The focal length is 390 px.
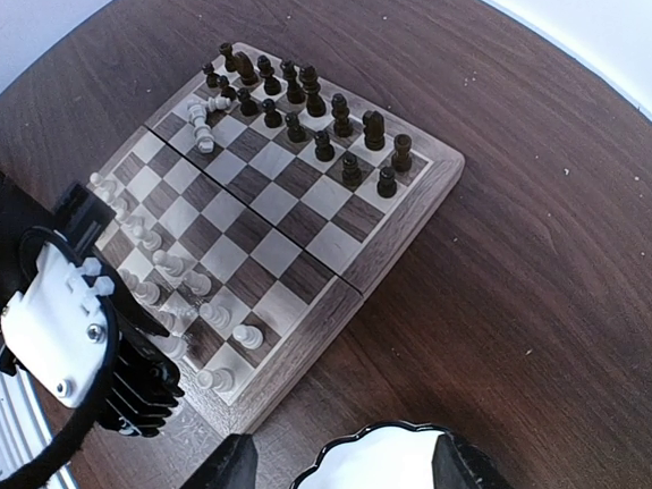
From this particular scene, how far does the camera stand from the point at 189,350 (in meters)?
0.268

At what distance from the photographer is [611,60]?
1.101 feet

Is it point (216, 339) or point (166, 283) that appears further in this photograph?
point (166, 283)

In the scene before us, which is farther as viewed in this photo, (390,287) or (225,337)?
(390,287)

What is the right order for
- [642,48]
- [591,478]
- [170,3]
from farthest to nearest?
[170,3] > [642,48] > [591,478]

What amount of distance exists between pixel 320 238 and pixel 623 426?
0.951 feet

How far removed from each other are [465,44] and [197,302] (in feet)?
1.273

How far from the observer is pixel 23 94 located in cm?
49.7

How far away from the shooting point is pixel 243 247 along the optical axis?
0.292 meters

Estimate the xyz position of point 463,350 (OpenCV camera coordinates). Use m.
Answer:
(0.101, 0.078, 0.265)

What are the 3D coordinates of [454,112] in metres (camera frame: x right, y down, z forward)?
(0.124, -0.128, 0.345)

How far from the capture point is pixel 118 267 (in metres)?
0.303

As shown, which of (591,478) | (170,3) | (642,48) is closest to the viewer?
(591,478)

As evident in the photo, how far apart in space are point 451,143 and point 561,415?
251 millimetres

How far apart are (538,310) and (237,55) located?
0.347m

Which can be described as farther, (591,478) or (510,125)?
(510,125)

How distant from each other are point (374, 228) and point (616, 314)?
0.715 feet

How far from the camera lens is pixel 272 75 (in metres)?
0.332

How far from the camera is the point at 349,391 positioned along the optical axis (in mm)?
265

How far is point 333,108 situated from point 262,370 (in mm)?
204

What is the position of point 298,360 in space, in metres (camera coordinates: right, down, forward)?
(-0.019, 0.079, 0.254)

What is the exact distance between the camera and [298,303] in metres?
0.269

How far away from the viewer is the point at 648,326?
0.243m
